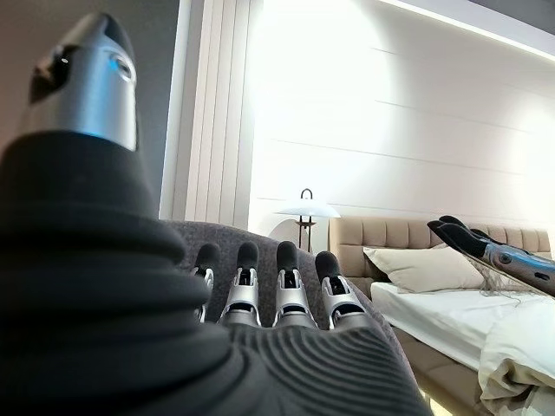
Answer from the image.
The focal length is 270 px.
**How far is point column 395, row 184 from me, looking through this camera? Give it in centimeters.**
Approx. 200.1 cm

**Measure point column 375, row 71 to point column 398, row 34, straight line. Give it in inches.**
Approx. 14.6 in

